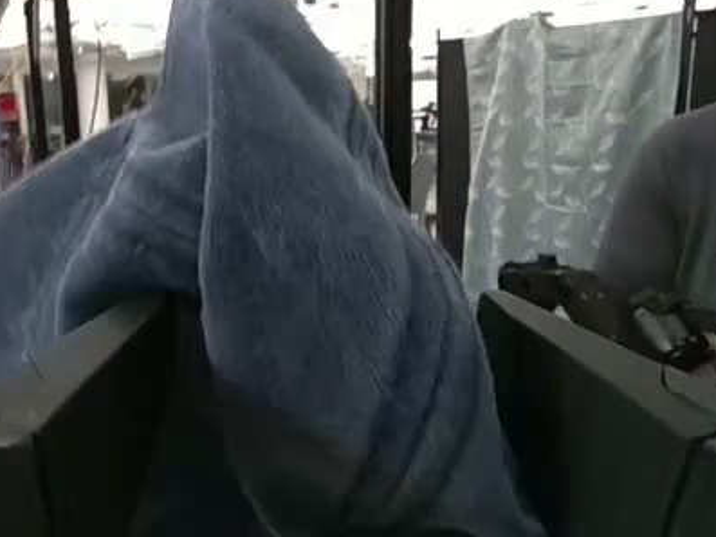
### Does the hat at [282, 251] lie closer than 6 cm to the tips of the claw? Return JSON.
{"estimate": true}

